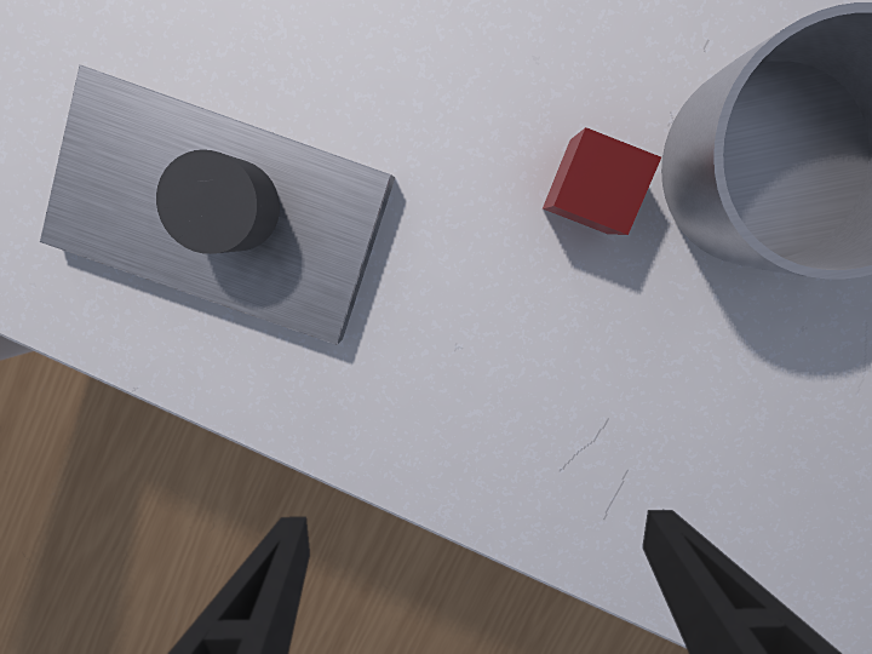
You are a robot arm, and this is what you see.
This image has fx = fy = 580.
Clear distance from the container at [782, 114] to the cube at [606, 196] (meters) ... 0.008
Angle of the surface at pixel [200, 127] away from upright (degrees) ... 90
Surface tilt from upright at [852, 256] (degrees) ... 1
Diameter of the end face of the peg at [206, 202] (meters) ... 0.033
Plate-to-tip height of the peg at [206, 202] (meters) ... 0.024
